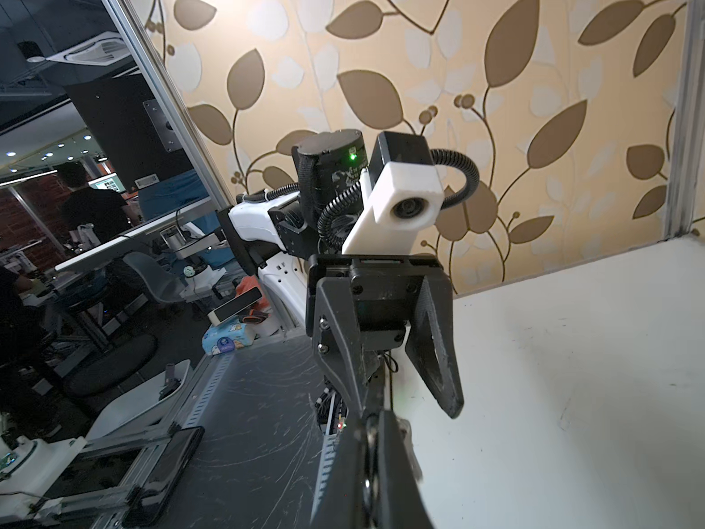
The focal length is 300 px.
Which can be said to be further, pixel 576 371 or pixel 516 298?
pixel 516 298

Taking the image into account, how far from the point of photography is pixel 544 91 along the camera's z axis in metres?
0.59

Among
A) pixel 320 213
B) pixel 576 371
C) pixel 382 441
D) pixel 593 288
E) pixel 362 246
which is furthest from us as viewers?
pixel 593 288

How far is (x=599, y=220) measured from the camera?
27.70 inches

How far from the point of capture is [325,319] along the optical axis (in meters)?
0.20

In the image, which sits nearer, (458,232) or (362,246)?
(362,246)

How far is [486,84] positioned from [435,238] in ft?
1.10

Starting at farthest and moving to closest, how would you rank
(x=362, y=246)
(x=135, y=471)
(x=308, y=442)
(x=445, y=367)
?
(x=135, y=471) > (x=308, y=442) > (x=362, y=246) > (x=445, y=367)

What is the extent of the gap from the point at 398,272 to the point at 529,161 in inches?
24.58

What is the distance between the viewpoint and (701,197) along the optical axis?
2.000ft

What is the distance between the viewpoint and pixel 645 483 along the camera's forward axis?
34.5 centimetres

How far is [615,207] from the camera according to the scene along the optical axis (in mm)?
686

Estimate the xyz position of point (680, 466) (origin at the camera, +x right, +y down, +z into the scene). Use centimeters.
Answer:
(40.1, 23.2, 34.5)

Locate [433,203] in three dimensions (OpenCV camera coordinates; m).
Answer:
(0.047, -0.032, 0.168)

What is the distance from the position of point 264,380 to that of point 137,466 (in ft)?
0.95

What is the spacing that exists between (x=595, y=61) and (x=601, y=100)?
0.07 m

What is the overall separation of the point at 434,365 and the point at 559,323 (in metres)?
0.52

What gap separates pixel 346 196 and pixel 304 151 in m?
0.05

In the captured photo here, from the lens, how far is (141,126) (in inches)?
30.02

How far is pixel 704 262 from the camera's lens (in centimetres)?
55.9

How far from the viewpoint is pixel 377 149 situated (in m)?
0.16

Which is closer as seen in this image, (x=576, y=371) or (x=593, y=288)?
(x=576, y=371)

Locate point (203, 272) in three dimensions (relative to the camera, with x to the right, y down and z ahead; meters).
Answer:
(-0.656, 0.034, 1.386)
